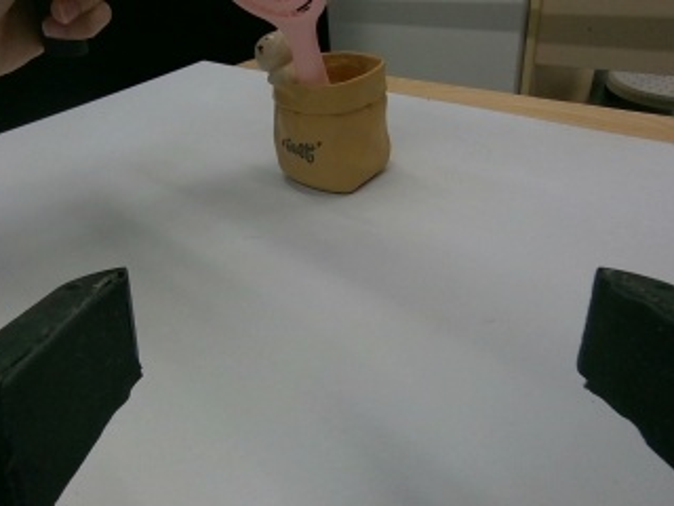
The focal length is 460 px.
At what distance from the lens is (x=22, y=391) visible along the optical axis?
5.8 cm

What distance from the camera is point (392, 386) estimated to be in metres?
0.191

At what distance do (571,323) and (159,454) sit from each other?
18.4 cm

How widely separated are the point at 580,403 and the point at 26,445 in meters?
0.182

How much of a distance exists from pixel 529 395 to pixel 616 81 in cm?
182.8

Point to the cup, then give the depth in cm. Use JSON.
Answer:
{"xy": [329, 119], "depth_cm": 28.7}

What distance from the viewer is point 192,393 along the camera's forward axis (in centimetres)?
19.8

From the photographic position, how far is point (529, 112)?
1.437 ft

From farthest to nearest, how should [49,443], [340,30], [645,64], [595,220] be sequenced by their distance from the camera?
1. [340,30]
2. [645,64]
3. [595,220]
4. [49,443]

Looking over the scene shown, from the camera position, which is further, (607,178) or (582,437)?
(607,178)

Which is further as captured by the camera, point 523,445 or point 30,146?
point 30,146

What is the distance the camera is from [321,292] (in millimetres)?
243

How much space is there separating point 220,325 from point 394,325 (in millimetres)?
88

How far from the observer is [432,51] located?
1453mm

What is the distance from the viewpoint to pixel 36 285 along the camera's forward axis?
0.901 feet

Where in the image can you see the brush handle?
(291, 11)

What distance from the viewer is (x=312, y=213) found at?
30.5cm

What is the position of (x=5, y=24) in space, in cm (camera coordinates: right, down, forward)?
(-21.3, -14.7, 28.1)

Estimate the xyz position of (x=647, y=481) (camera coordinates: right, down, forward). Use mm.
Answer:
(101, 74, 153)
